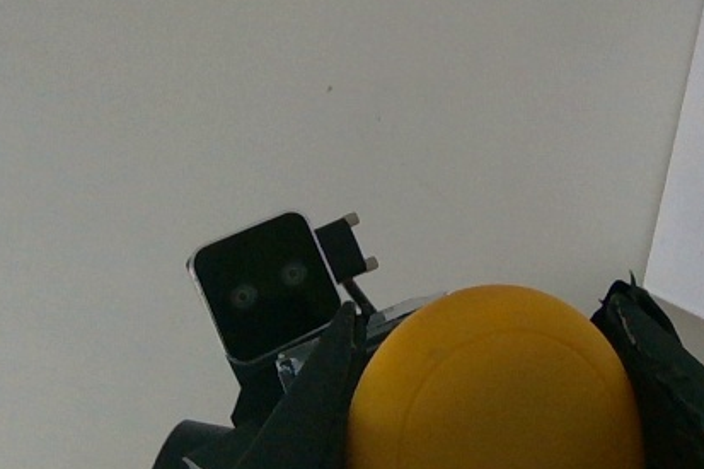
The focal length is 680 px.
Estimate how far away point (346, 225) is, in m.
0.252
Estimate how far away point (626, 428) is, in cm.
7.8
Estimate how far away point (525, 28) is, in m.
0.825
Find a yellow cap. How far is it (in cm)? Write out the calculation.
Pixel: (496, 442)
Opposite edges: (350, 423), (638, 423)
Span in pixels = 638 - 350 = 288 px
Real span: about 3.4 cm
Distance from the camera = focal length * real span / span in pixels = 680 * 3.4 / 288 = 8.0 cm
